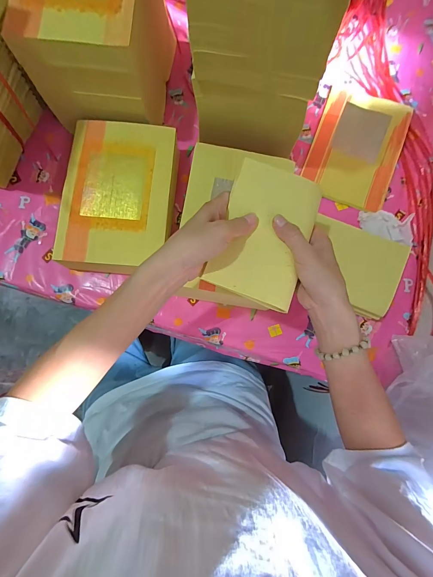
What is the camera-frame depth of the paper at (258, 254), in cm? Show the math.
Edge pixels: (287, 171), (243, 297)
Real span across the line of sight: about 15.7 cm
Span in the image = sqrt((287 - 243)^2 + (297 - 171)^2) = 133 px
Focal length: about 280 px
Distance from the camera = focal length * real span / span in the image = 280 * 15.7 / 133 = 33.1 cm
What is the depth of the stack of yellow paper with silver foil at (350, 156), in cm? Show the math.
Edge pixels: (375, 97), (339, 203)
Real span across the line of sight: about 21.1 cm
Span in the image = sqrt((375 - 339)^2 + (203 - 97)^2) = 112 px
Distance from the camera = focal length * real span / span in the image = 280 * 21.1 / 112 = 52.8 cm
